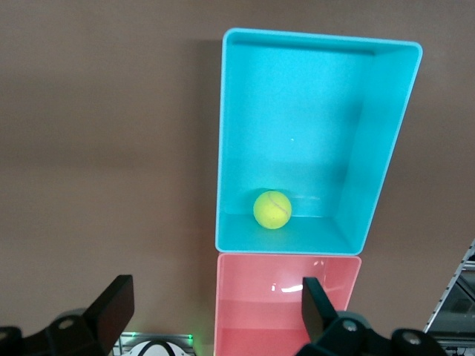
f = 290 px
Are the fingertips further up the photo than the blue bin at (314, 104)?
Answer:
No.
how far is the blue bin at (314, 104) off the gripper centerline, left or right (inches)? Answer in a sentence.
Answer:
Measured sideways from the fingers, the position of the blue bin at (314, 104) is 5.3in right.
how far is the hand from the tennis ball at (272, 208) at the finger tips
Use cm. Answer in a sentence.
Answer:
The straight-line distance between the gripper tips and the tennis ball at (272, 208) is 32.9cm.
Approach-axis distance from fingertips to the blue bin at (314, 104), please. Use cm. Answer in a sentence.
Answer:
Ignoring sideways offset, the blue bin at (314, 104) is ahead of the fingertips along the approach axis by 31.4cm.
